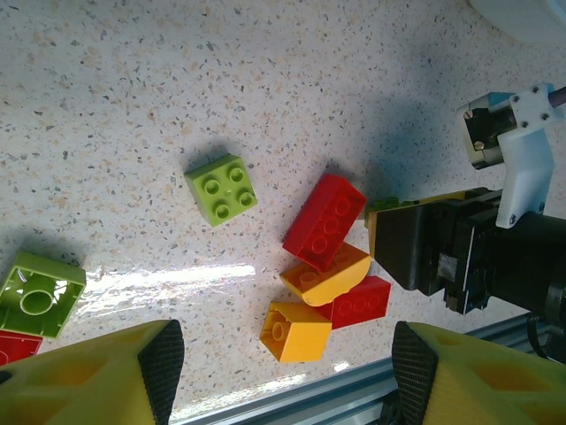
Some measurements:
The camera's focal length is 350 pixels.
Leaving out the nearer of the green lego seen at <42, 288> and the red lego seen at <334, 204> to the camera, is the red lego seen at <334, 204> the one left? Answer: yes
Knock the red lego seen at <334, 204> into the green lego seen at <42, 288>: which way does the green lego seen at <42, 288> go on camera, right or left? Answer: left
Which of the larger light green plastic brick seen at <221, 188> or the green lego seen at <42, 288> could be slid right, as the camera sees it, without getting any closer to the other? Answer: the larger light green plastic brick
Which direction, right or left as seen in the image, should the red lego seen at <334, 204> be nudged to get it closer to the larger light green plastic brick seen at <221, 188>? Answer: left
